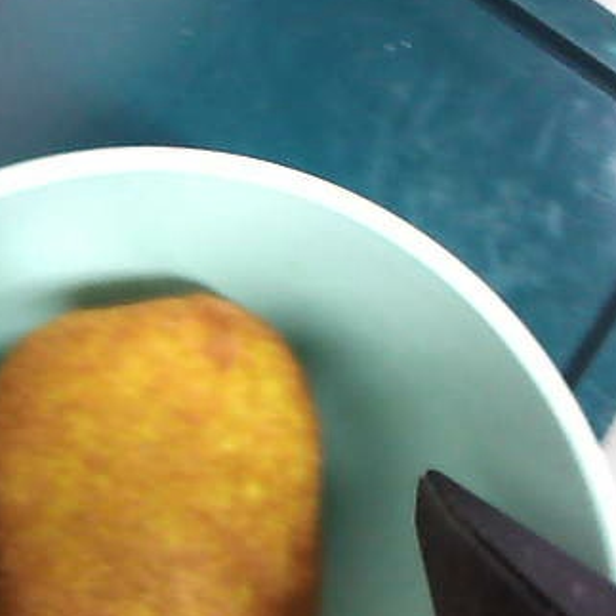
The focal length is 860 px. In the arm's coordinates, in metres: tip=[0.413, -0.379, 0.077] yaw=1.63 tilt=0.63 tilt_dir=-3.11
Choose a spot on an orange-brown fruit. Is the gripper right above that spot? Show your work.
Orange-brown fruit: at (142, 523)
Going straight down, the gripper lands at: (191, 501)
Gap right in the picture ~ -0.007 m
Gap up in the picture ~ -0.003 m
Picture right, in the arm's axes = (cos(yaw), sin(yaw)) = (cos(1.63), sin(1.63)) = (-0.059, 0.998)
Picture up, in the arm's axes = (-sin(yaw), cos(yaw)) = (-0.998, -0.059)
Move = gap right * picture right + gap up * picture up = -0.007 * (-0.059, 0.998) + (-0.003) * (-0.998, -0.059) = (0.003, -0.007) m
Goal = tip + move = (0.413, -0.379) + (0.003, -0.007) = (0.416, -0.386) m
Length of the move = sqrt(0.003**2 + (-0.007)**2) = 0.008 m
Lined up (within 0.02 m)? 0.008 < 0.02, so yes
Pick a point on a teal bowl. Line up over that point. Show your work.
Teal bowl: at (456, 388)
Going straight down, the gripper lands at: (191, 501)
Gap right in the picture ~ 0.037 m
Gap up in the picture ~ 0.016 m
Picture right, in the arm's axes = (cos(yaw), sin(yaw)) = (cos(1.63), sin(1.63)) = (-0.059, 0.998)
Picture up, in the arm's axes = (-sin(yaw), cos(yaw)) = (-0.998, -0.059)
Move = gap right * picture right + gap up * picture up = 0.037 * (-0.059, 0.998) + 0.016 * (-0.998, -0.059) = (-0.018, 0.036) m
Goal = tip + move = (0.413, -0.379) + (-0.018, 0.036) = (0.395, -0.343) m
Length of the move = sqrt((-0.018)**2 + 0.036**2) = 0.040 m
Lined up to begin with (within 0.02 m)? 0.040 >= 0.02, so no
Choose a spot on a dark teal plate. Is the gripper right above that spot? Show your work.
Dark teal plate: at (323, 46)
Going straight down, the gripper lands at: (191, 501)
Gap right in the picture ~ 0.029 m
Gap up in the picture ~ 0.094 m
Picture right, in the arm's axes = (cos(yaw), sin(yaw)) = (cos(1.63), sin(1.63)) = (-0.059, 0.998)
Picture up, in the arm's axes = (-sin(yaw), cos(yaw)) = (-0.998, -0.059)
Move = gap right * picture right + gap up * picture up = 0.029 * (-0.059, 0.998) + 0.094 * (-0.998, -0.059) = (-0.096, 0.023) m
Goal = tip + move = (0.413, -0.379) + (-0.096, 0.023) = (0.317, -0.356) m
Length of the move = sqrt((-0.096)**2 + 0.023**2) = 0.099 m
Lined up (within 0.02 m)? 0.099 >= 0.02, so no
